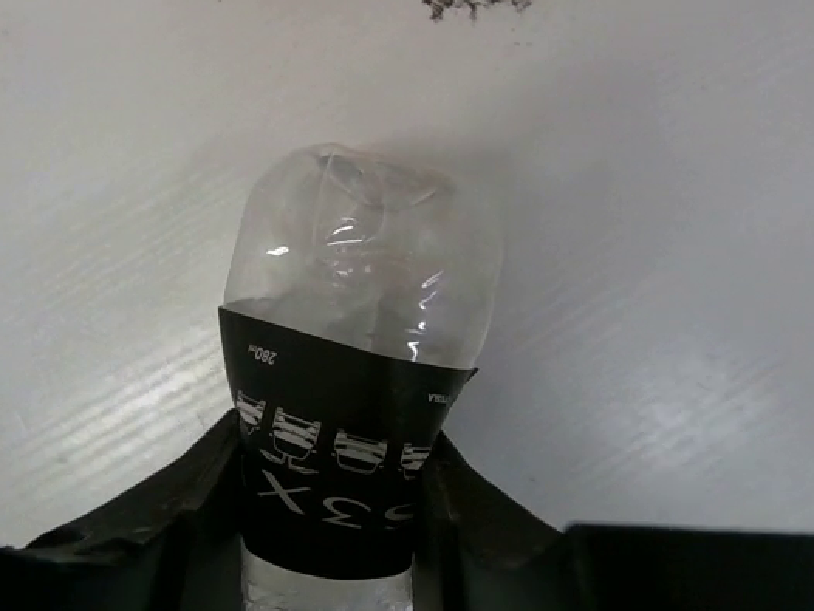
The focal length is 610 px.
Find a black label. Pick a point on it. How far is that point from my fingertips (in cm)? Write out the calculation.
Where the fingertips would meet: pixel (334, 431), depth ~ 14.9 cm
Black label: pixel (339, 426), depth ~ 11.9 cm
Ahead = object depth - fingertip depth = 11.9 - 14.9 = -3.0 cm
Right of the fingertips ~ 0.2 cm
Down from the fingertips ~ -0.4 cm
Straight-line distance = sqrt(ahead**2 + right**2 + down**2) = sqrt((-3.0)**2 + 0.2**2 + (-0.4)**2) = 3.0 cm
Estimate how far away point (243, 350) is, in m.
0.125
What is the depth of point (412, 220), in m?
0.152
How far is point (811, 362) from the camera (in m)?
0.175
